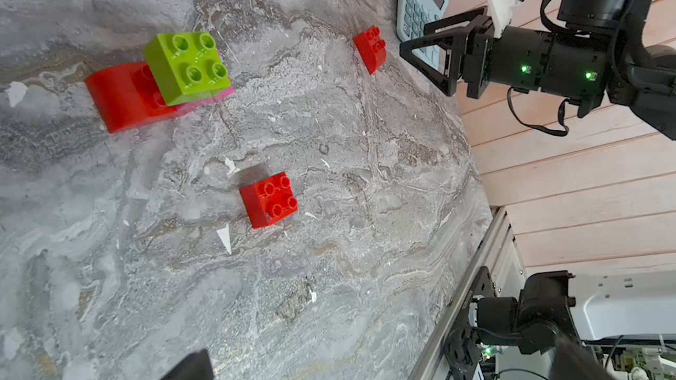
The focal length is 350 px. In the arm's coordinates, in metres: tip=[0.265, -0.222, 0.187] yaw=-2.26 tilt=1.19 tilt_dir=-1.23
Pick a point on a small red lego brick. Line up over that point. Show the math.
Small red lego brick: at (267, 198)
Spot straight below the gripper: (132, 354)
Error right in the image ≈ 0.057 m
Error up in the image ≈ 0.096 m
Image right, in the arm's axes = (cos(yaw), sin(yaw)) = (cos(-2.26), sin(-2.26)) = (-0.636, -0.772)
Image up, in the arm's axes = (-sin(yaw), cos(yaw)) = (0.772, -0.636)
Move = error right · image right + error up · image up = 0.057 · (-0.636, -0.772) + 0.096 · (0.772, -0.636) = (0.038, -0.105) m
Goal = tip + move = (0.265, -0.222) + (0.038, -0.105) = (0.303, -0.327) m
Distance to move = √(0.038² + (-0.105)²) = 0.112 m
Already lined up (within 0.02 m)? 0.112 ≥ 0.02, so no
